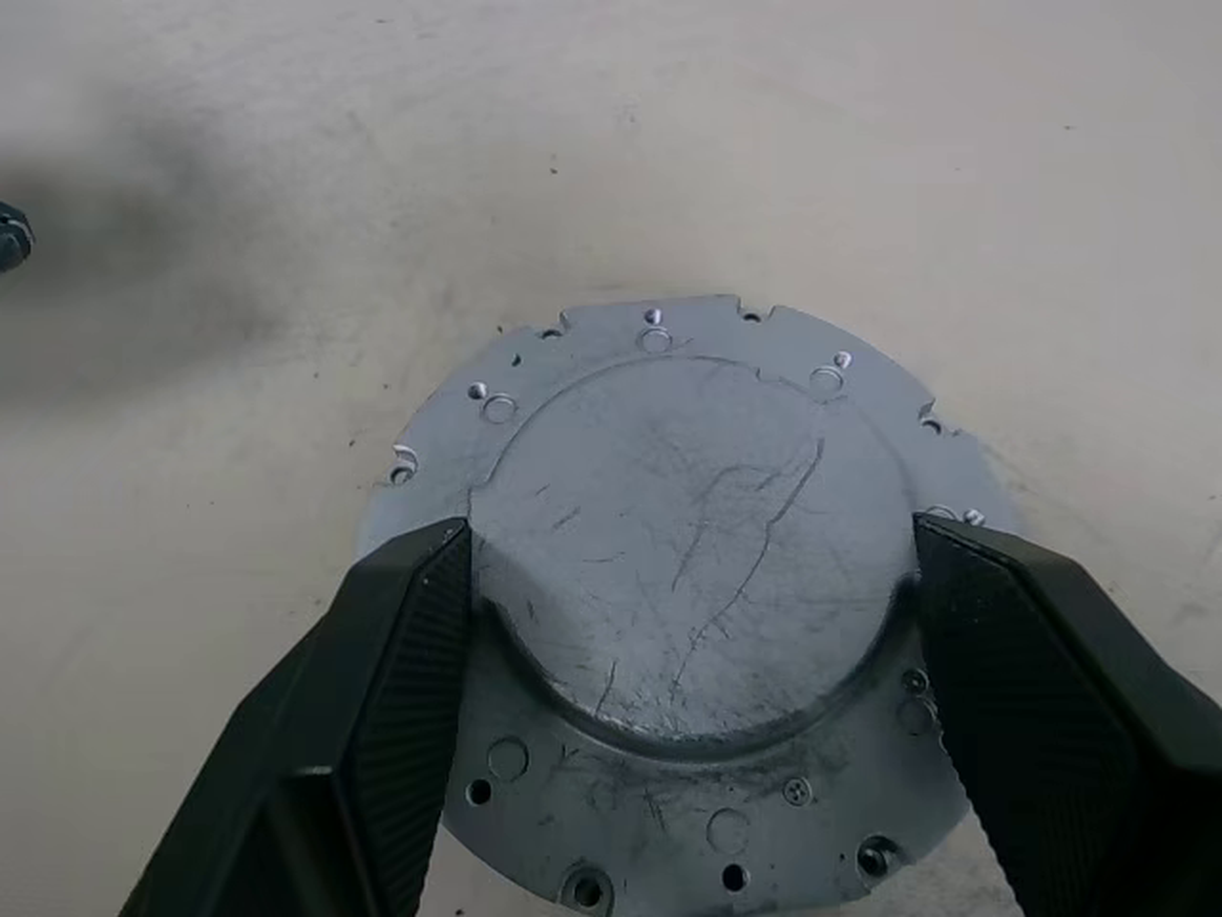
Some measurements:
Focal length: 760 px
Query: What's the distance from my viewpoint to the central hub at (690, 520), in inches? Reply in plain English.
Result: Seen from the camera, the central hub at (690, 520) lies at a depth of 3.8 inches.
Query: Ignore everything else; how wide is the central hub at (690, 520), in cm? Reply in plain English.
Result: A gripper closing on the central hub at (690, 520) needs an opening of about 5.3 centimetres.
